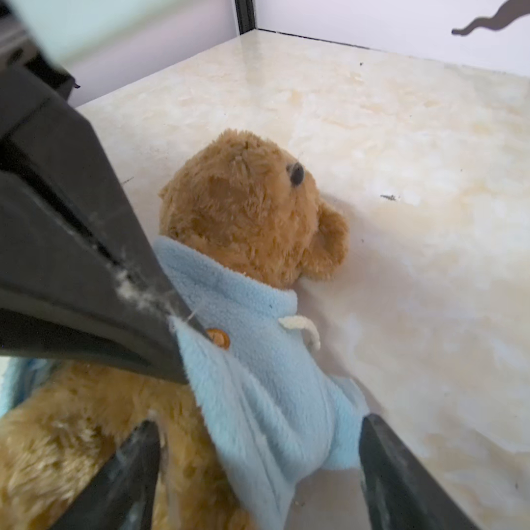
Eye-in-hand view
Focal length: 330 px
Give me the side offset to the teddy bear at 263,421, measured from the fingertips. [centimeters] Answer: Right: 0.3 centimetres
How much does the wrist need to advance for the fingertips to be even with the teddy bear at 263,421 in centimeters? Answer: 1.7 centimetres
